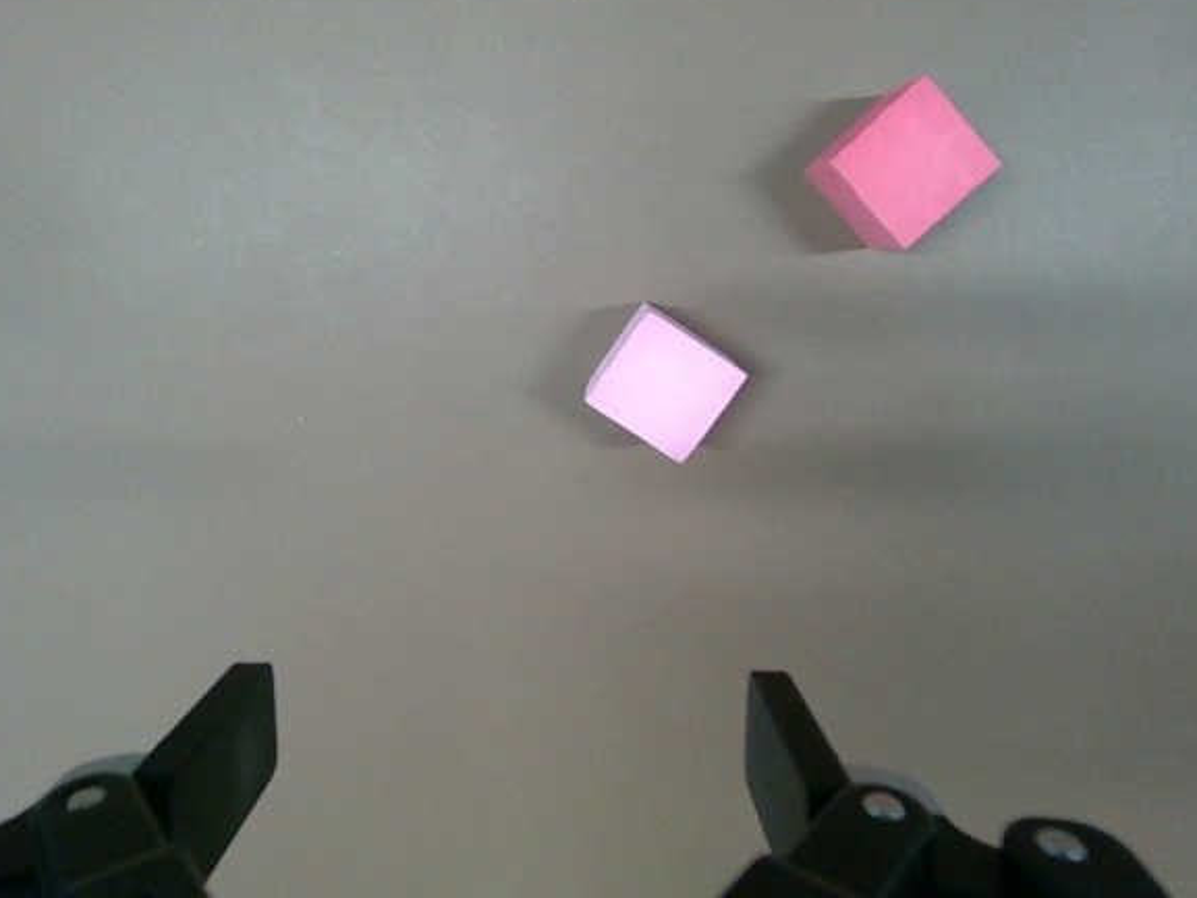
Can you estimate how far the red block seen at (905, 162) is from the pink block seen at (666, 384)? 0.161 m
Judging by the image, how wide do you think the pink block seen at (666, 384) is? 0.069 m
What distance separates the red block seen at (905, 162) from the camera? 0.396 m
